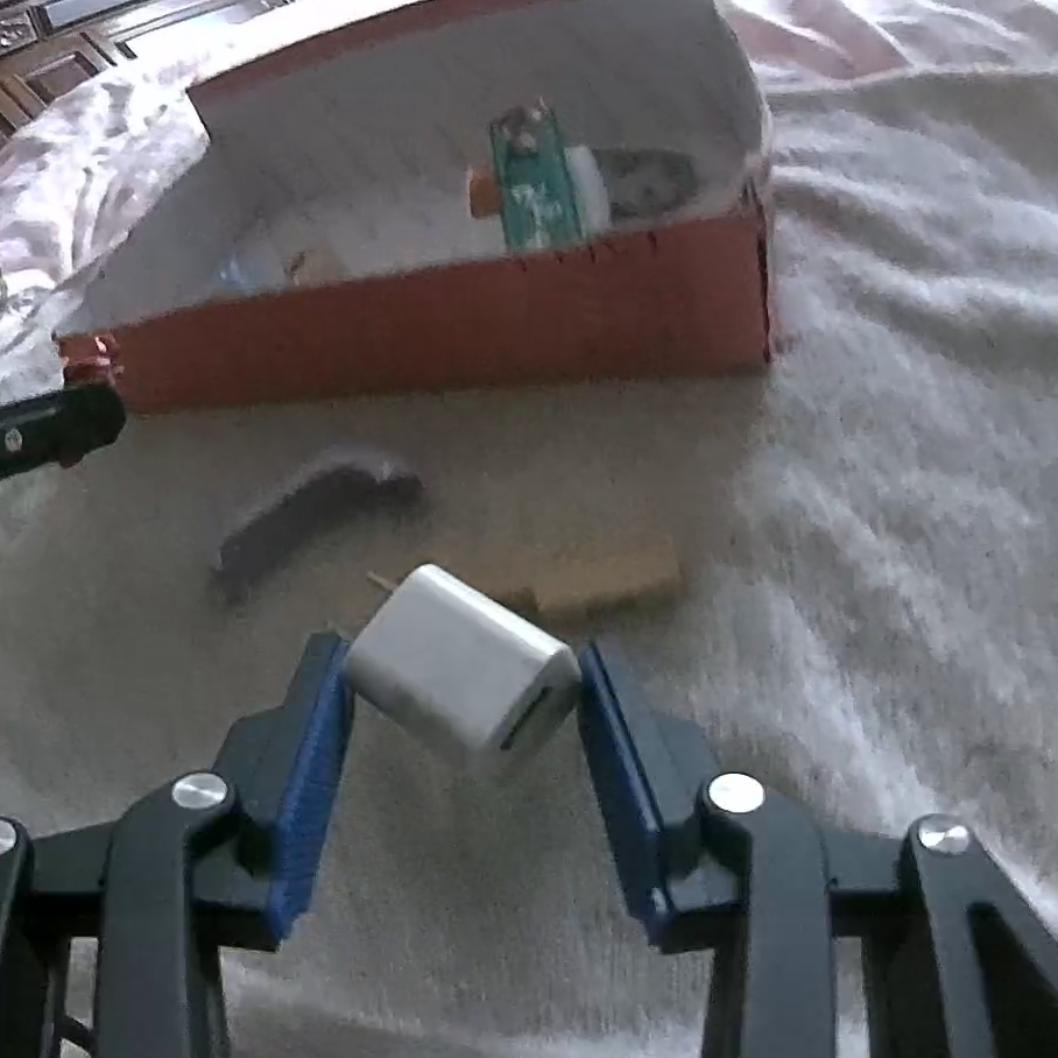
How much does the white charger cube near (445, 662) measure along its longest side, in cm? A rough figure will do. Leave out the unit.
3

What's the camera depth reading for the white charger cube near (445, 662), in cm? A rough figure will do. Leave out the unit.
11

